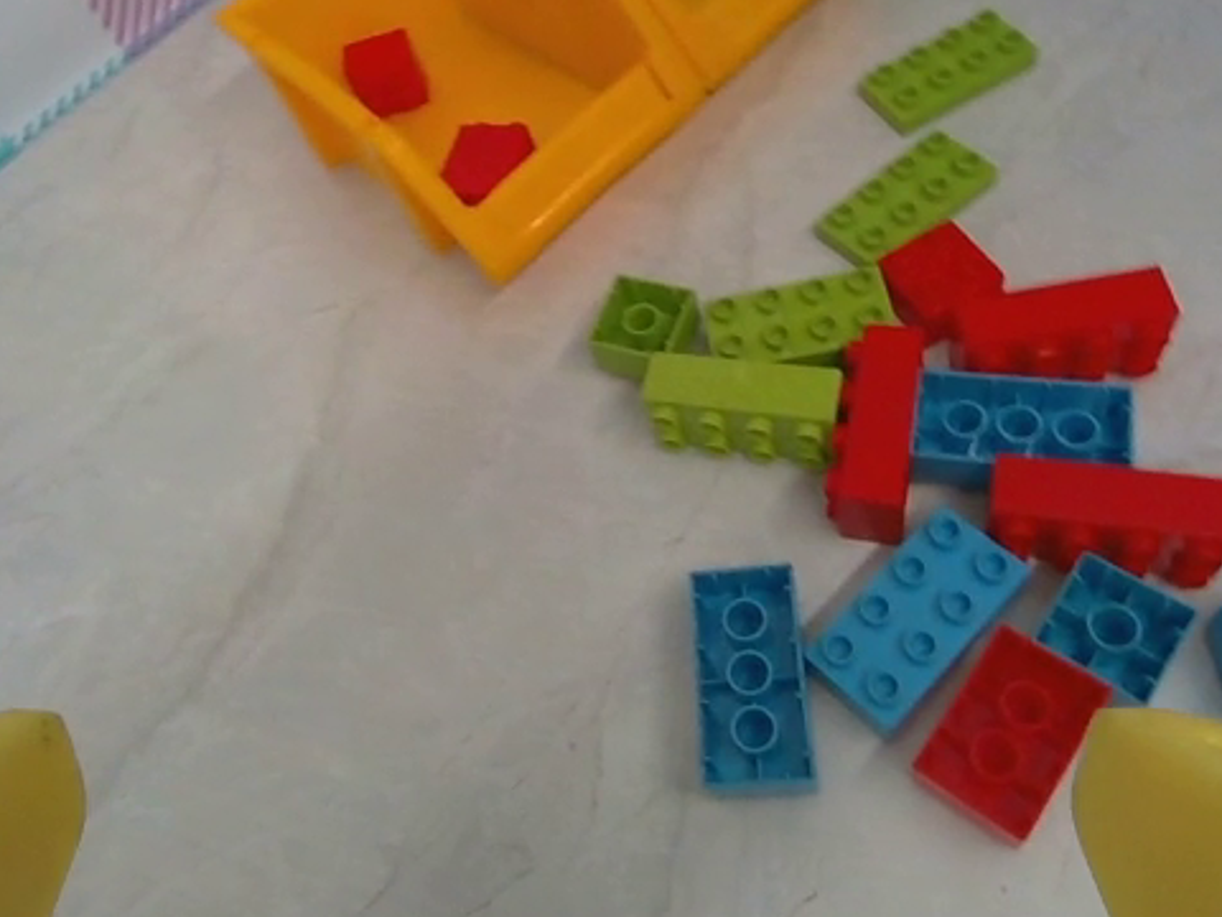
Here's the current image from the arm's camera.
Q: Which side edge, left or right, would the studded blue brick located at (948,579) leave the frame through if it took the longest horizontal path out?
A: left
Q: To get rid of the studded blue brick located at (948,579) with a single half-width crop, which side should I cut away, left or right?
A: right
